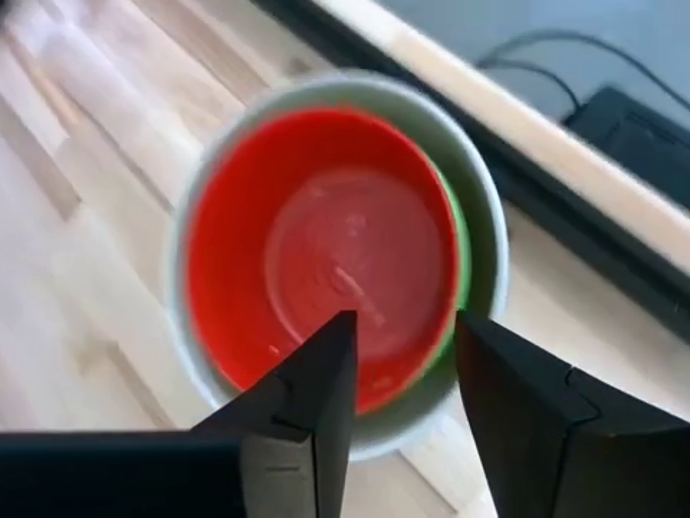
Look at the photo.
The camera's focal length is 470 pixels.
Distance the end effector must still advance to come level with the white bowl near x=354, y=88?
9.9 centimetres in the pointing direction.
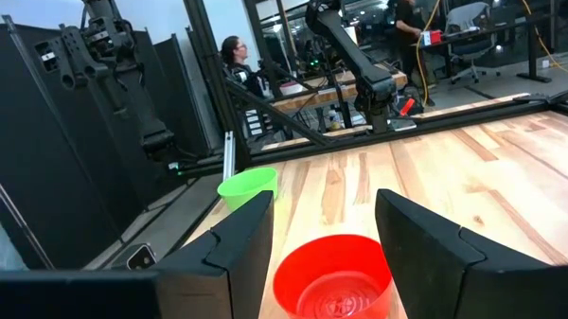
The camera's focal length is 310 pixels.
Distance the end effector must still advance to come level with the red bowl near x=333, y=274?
19.0 centimetres in the pointing direction.
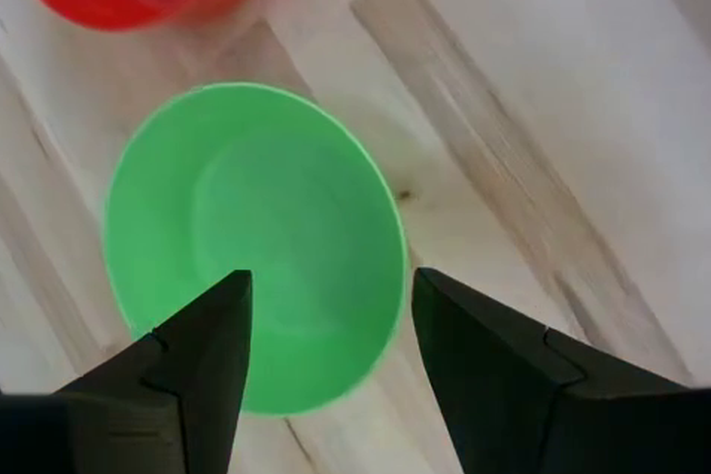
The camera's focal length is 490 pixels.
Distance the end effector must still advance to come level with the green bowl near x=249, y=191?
10.6 centimetres in the pointing direction.
